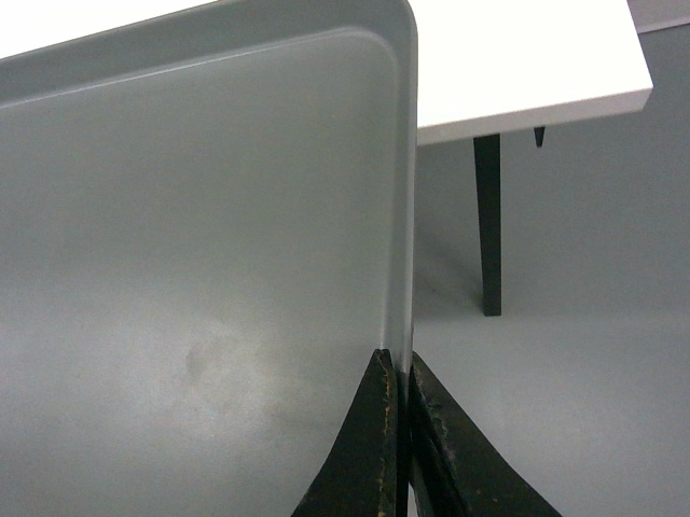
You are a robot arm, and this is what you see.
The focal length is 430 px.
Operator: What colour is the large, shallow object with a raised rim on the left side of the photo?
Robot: It is grey.
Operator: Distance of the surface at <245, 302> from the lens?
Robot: approx. 12.4 centimeters
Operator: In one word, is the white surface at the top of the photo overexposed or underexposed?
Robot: Overexposed
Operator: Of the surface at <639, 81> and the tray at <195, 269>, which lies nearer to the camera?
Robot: the tray at <195, 269>
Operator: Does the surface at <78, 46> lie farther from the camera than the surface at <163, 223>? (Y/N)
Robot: Y
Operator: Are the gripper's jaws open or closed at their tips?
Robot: Closed, or very nearly so
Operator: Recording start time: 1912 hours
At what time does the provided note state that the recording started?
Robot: The recording started at 1912 hours.
